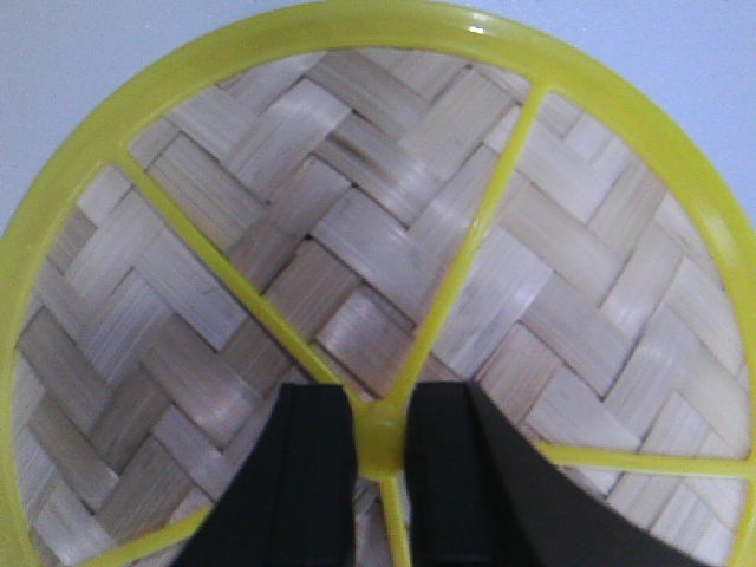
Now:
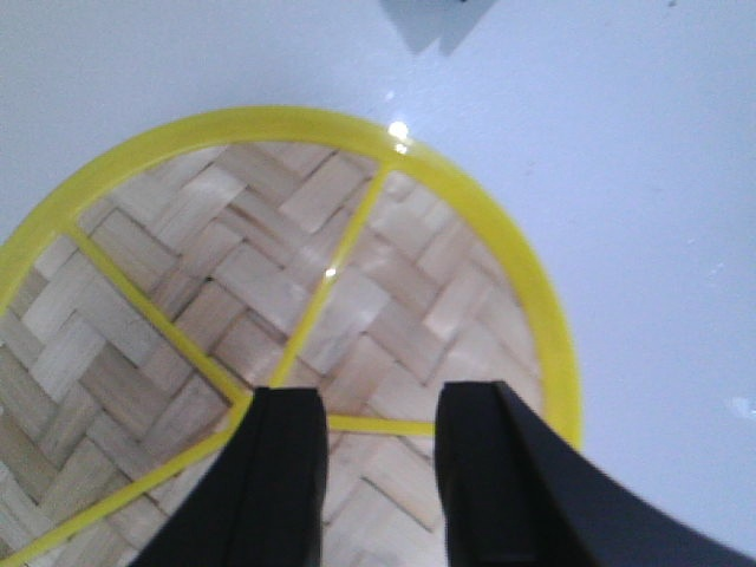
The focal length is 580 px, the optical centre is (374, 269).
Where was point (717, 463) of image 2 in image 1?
out of view
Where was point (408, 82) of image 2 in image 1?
hidden
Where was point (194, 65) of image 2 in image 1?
hidden
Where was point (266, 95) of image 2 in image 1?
hidden
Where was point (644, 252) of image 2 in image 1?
hidden
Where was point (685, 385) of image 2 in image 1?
out of view
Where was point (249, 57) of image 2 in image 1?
hidden
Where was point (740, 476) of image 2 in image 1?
out of view
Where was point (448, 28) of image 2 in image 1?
out of view
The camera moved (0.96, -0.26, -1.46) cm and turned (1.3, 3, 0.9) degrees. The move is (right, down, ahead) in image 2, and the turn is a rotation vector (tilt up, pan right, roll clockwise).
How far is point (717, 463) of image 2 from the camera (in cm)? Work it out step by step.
Same point in image 1: out of view, so can't triangulate
Depth ≈ 32.1 cm
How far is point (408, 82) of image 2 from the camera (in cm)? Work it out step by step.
Same point in image 1: hidden, so can't triangulate
Depth ≈ 34.0 cm
